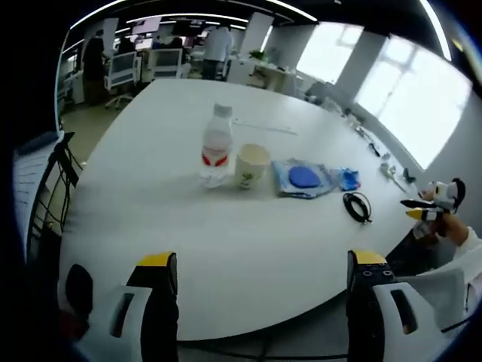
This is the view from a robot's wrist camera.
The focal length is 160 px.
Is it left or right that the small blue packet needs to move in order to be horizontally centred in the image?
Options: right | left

left

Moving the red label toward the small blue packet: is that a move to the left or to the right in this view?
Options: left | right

right

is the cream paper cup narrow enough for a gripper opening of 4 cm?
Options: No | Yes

No

